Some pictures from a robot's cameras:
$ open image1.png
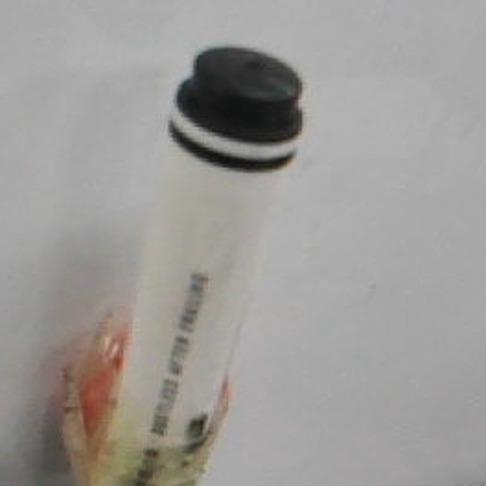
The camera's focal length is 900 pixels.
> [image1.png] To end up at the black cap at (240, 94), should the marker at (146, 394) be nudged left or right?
right
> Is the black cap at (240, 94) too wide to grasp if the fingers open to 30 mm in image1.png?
No
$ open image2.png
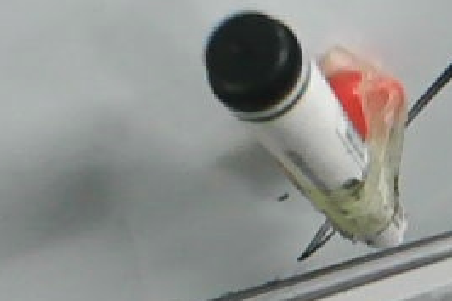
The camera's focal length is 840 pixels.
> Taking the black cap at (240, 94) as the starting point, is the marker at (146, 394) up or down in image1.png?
down
